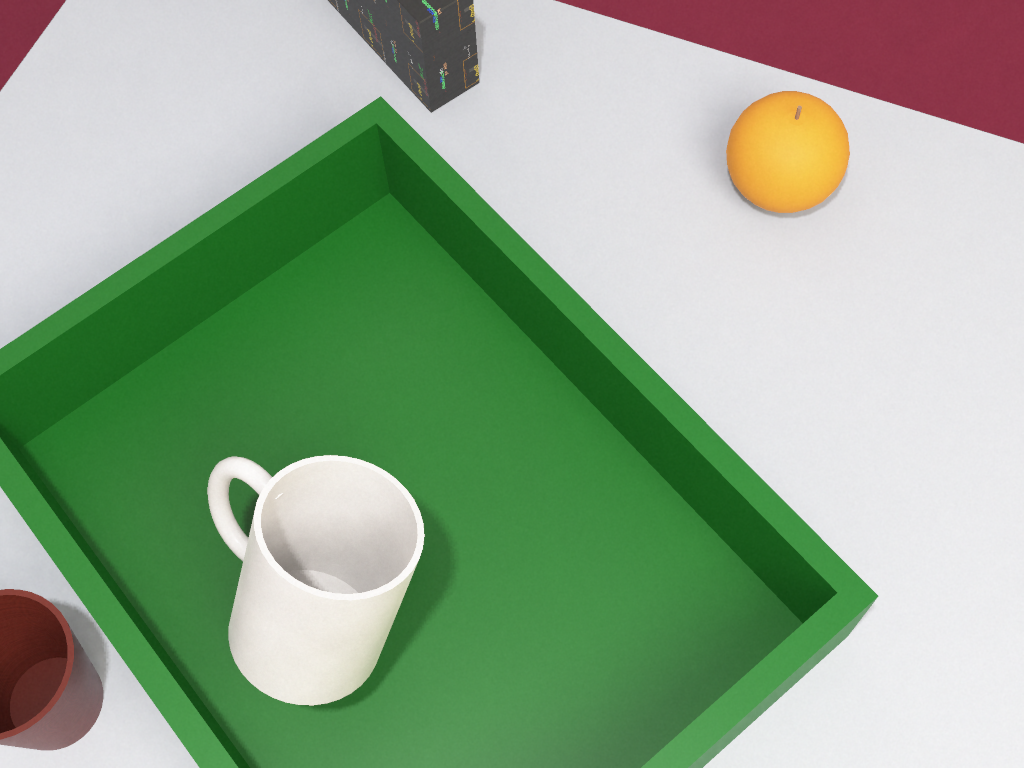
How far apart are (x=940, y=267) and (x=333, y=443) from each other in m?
0.383

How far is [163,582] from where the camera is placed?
73.0 centimetres

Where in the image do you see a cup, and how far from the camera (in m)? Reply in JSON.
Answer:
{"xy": [41, 676], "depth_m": 0.708}

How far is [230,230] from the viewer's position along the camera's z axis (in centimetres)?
75.3

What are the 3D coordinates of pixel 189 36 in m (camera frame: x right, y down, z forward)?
(-0.220, -0.237, 0.903)

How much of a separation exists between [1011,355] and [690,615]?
0.253 m

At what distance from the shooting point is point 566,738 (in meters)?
0.687

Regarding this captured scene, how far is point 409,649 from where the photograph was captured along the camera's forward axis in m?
0.710

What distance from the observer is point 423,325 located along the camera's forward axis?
0.796 meters

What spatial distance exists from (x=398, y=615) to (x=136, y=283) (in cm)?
23.3

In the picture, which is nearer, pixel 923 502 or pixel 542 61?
pixel 923 502

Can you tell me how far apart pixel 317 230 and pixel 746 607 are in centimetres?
34.2

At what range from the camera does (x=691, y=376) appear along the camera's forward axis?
0.780 m

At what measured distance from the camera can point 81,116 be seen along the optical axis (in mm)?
875

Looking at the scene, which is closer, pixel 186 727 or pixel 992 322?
pixel 186 727

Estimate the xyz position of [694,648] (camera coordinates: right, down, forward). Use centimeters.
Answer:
(9.8, 14.1, 70.6)

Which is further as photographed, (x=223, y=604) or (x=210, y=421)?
(x=210, y=421)

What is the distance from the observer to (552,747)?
68.5cm
